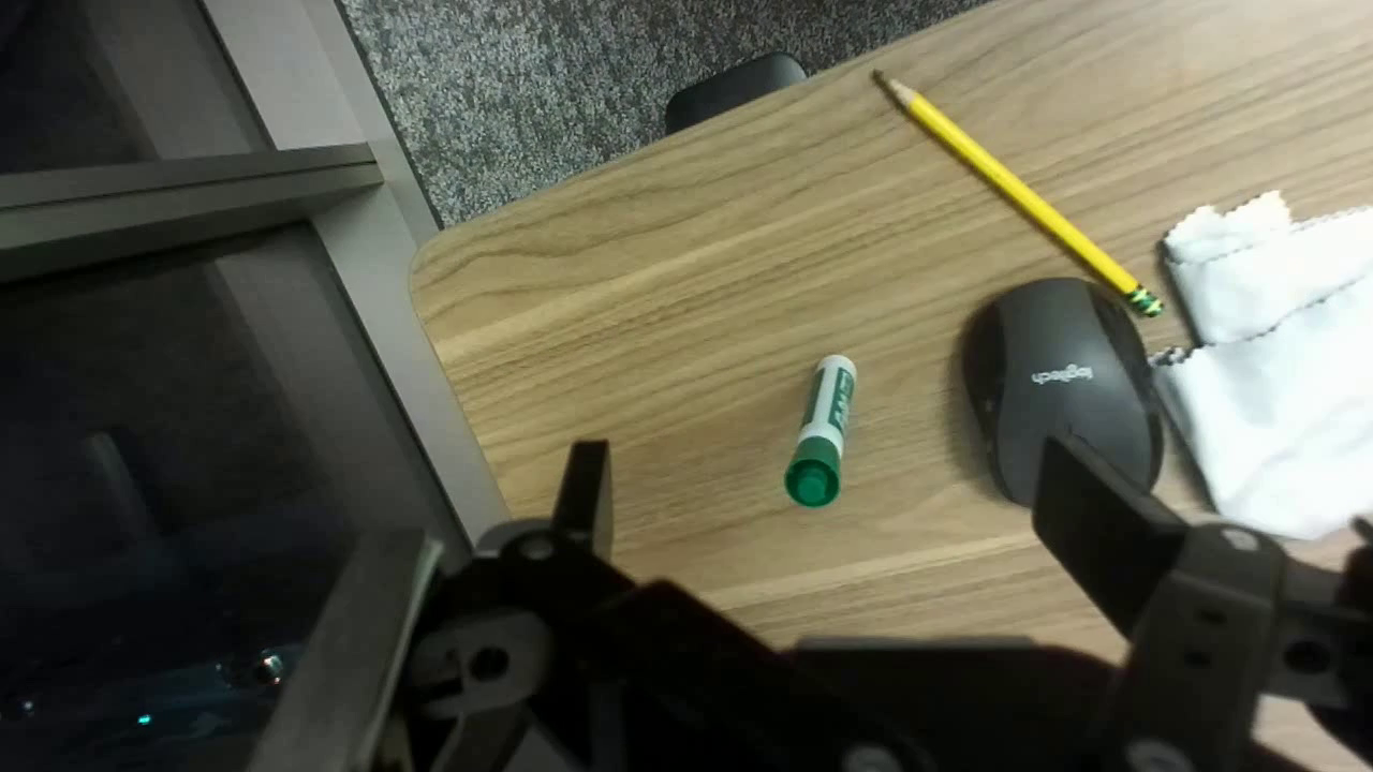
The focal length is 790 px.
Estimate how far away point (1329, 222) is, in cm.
29.1
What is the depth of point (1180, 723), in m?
0.07
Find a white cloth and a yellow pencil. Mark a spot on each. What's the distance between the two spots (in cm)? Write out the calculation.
White cloth: pixel (1278, 396), depth: about 30.8 cm
Yellow pencil: pixel (1019, 192), depth: about 30.8 cm
Offset across the image: about 12.9 cm
Depth offset = 30.8 - 30.8 = 0.0 cm
Distance = sqrt(offset across the image^2 + depth offset^2) = sqrt(12.9^2 + 0.0^2) = 12.9 cm
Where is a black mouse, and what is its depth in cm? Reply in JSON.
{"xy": [1061, 386], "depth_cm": 29.9}
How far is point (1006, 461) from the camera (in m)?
0.32
